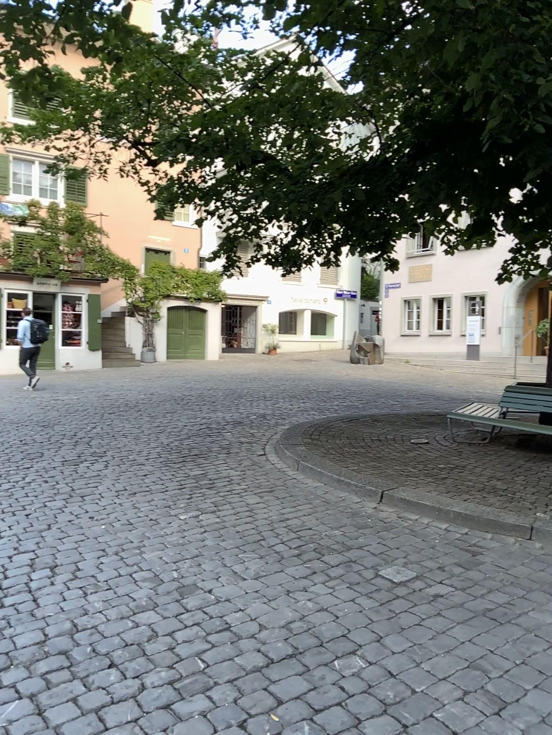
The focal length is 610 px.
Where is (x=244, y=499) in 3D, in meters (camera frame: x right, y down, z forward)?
(-0.26, 1.08, 4.92)

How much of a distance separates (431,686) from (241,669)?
30.5 inches

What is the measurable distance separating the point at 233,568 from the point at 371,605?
0.86m

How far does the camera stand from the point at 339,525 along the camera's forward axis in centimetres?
434

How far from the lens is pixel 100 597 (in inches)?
126

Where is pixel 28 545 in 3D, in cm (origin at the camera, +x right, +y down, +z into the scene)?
(-160, 116, 392)

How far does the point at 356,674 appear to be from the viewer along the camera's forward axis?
8.26ft

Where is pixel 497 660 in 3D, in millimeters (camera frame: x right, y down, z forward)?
(951, 1276, 2637)

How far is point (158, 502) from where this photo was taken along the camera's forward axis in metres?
4.81

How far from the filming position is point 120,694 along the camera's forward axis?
7.82 feet

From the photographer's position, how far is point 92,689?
95.3 inches

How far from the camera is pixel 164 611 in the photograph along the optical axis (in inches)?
119

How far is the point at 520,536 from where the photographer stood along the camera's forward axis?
4.12 meters

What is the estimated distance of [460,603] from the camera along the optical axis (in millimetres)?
3170
